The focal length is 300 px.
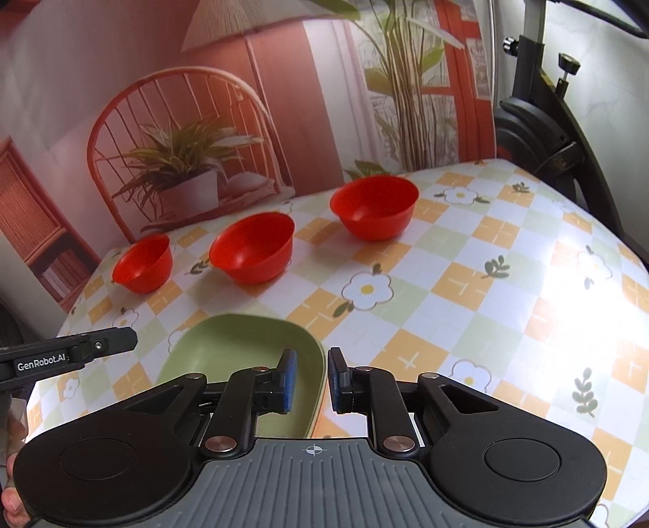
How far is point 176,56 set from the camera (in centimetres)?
39.8

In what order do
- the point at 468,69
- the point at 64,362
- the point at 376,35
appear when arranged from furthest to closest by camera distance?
the point at 468,69 > the point at 376,35 > the point at 64,362

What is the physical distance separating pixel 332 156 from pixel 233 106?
0.235 m

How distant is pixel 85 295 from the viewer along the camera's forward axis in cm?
51.4

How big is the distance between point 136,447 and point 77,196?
2.409 feet

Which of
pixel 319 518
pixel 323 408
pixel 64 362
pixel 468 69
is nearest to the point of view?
pixel 319 518

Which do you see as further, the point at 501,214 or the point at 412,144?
the point at 412,144

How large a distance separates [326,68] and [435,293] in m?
0.470

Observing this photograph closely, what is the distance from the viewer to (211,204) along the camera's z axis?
64.3 centimetres

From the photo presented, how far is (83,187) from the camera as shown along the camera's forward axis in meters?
0.519

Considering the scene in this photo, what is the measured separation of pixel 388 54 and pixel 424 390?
63.1cm

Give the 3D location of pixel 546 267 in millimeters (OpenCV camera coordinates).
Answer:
(281, -19, 281)

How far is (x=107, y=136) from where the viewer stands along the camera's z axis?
18.15 inches

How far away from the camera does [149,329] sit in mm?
386

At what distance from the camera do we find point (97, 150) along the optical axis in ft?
1.550

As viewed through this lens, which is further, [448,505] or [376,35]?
[376,35]

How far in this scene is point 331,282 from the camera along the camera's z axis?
14.18 inches

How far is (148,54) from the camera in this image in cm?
37.6

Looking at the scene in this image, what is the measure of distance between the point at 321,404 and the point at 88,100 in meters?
0.661

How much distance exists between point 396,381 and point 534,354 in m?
0.230

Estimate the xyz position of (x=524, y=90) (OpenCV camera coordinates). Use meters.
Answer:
(0.522, -0.473, 0.490)

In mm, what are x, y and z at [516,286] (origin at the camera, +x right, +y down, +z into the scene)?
(226, 3, 280)

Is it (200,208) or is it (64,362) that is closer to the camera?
(64,362)
